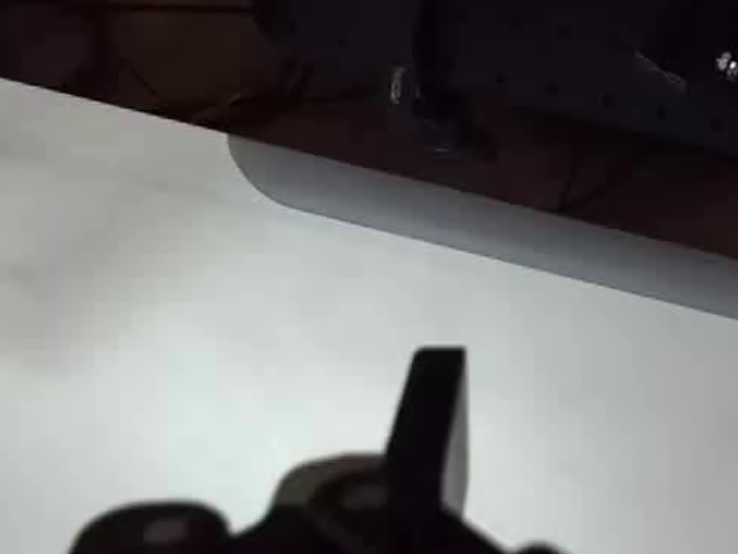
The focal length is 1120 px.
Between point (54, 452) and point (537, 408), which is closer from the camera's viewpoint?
point (537, 408)

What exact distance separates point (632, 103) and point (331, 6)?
0.627ft

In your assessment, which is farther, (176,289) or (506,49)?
(176,289)

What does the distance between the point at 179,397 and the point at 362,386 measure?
116 mm

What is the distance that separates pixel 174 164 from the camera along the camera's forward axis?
28.29 inches

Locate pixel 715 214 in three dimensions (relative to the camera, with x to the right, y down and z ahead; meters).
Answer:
(0.439, -0.080, 1.372)

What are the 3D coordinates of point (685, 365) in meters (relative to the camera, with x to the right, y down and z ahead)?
(0.188, 0.053, 0.647)

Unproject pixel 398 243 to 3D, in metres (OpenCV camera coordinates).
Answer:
(0.019, -0.020, 0.686)

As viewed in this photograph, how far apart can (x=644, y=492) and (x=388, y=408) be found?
0.539 ft

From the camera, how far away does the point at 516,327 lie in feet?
2.200

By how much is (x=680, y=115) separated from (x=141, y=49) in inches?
44.24

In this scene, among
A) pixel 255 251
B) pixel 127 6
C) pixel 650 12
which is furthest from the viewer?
pixel 127 6

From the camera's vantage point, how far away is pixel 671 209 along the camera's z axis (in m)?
1.381

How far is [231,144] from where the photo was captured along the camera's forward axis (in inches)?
27.94

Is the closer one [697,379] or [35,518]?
[697,379]

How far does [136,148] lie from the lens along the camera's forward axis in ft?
2.378

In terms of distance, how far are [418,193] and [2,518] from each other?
0.336m

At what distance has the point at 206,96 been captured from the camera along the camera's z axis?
5.272 feet

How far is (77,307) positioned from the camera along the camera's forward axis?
74.0 cm

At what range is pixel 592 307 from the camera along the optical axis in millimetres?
658

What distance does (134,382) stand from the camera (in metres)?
0.733

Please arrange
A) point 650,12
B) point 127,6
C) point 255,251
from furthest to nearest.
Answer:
point 127,6 → point 255,251 → point 650,12

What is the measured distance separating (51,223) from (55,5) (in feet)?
3.288
